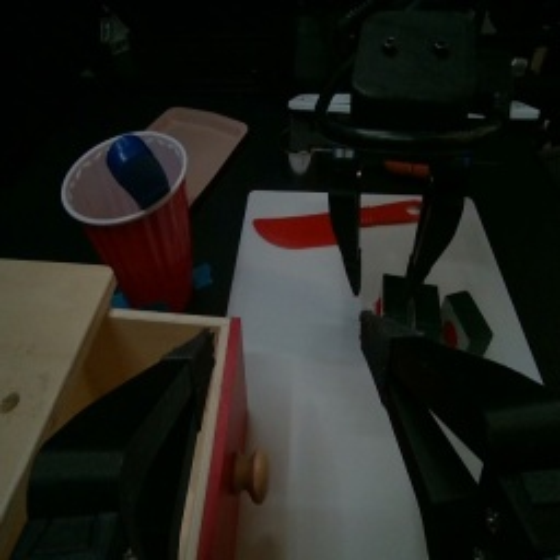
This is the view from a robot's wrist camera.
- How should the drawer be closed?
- Push gently on its front until it slides all the way in, keeping the gripper fingers out of the gap.
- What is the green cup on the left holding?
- The cup is red, and it holds something blue.
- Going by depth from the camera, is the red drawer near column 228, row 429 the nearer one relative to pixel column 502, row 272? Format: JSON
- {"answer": true}
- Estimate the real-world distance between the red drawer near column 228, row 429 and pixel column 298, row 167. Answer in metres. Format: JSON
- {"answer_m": 0.308}
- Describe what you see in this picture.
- In a dim scene, dark robot grippers reach over a white board with a red knife and dark green blocks, beside an open wooden drawer and a plastic cup with a blue object in it.
